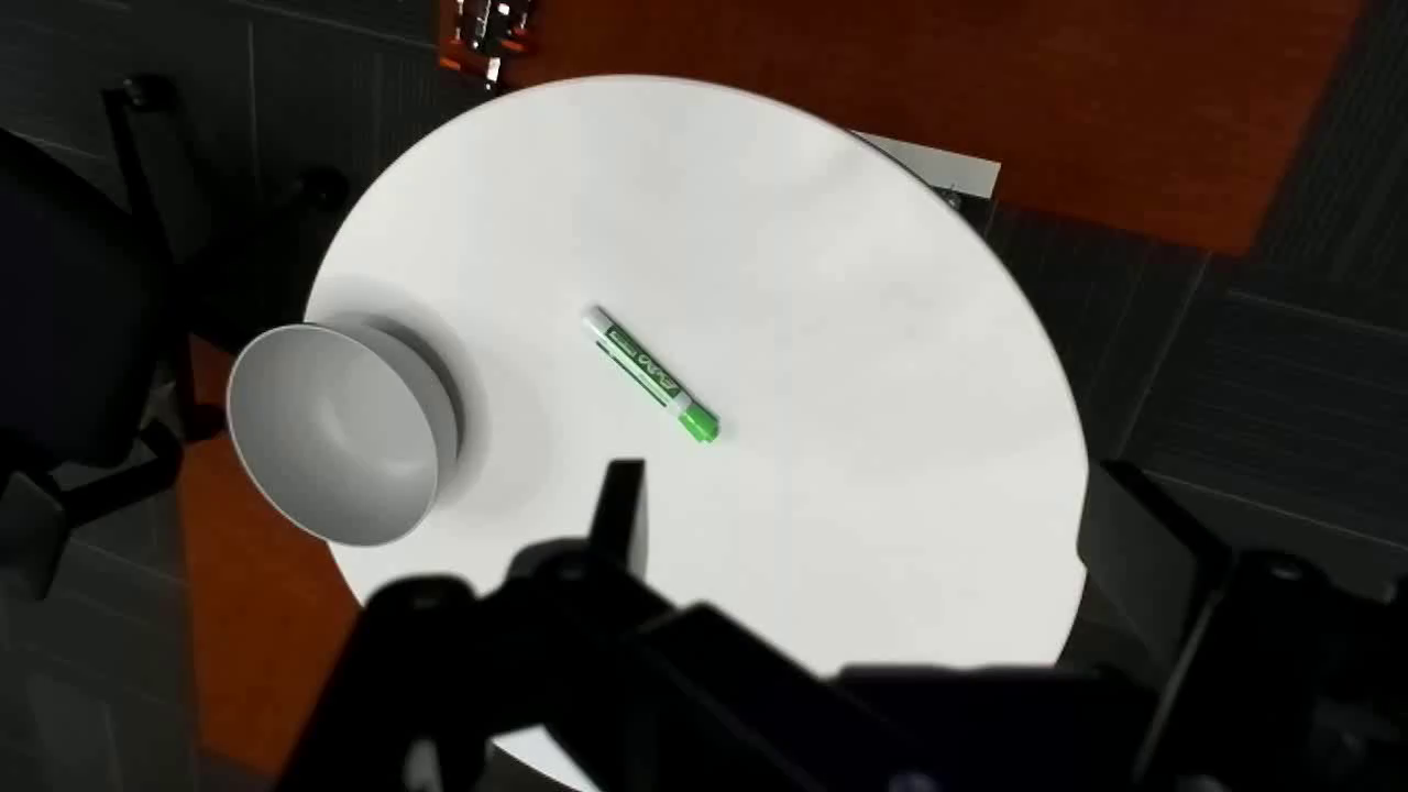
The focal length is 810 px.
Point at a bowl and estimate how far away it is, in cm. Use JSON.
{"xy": [342, 435], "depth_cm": 65.2}
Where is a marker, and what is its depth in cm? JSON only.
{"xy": [652, 374], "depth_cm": 54.5}
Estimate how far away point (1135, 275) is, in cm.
119.1
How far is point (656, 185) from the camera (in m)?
0.503
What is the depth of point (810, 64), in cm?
120.5
